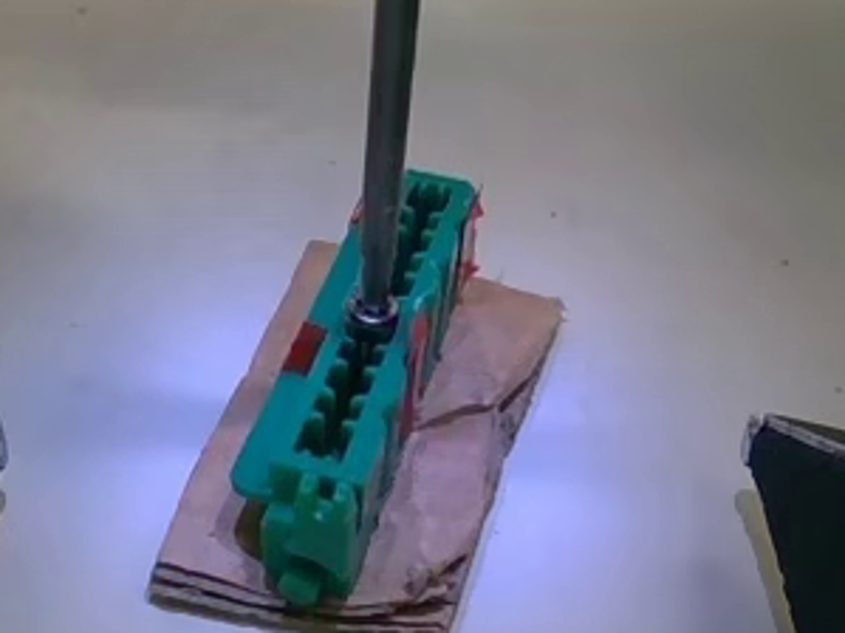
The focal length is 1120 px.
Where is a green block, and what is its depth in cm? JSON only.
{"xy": [320, 456], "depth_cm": 10.3}
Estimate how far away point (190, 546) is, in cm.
10.8
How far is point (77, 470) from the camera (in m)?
0.12
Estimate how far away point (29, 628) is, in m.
0.10
